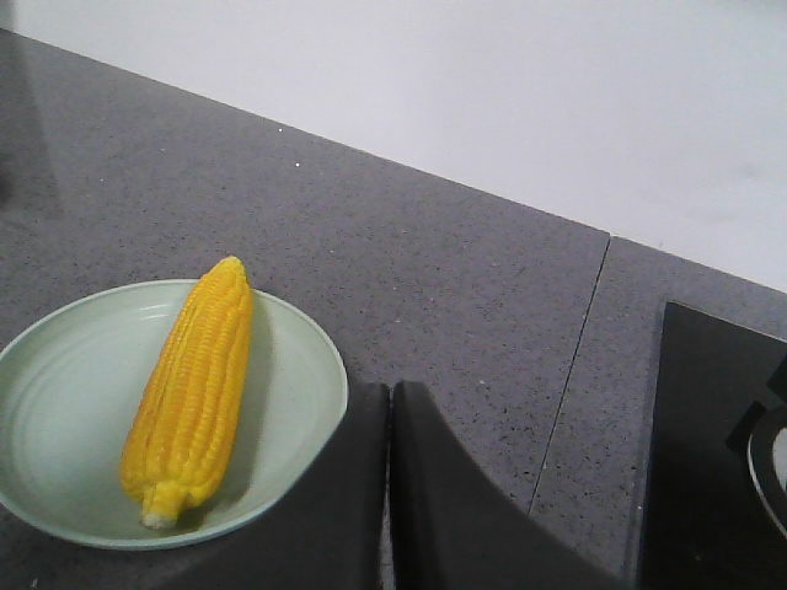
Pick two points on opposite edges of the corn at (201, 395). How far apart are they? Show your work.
Real span ≈ 5.1 cm
Edges: (151, 377), (238, 409)
Span in pixels = √((238 − 151)² + (409 − 377)²) = 93 px
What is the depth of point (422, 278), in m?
0.49
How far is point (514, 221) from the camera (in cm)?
58.9
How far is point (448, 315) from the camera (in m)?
0.46
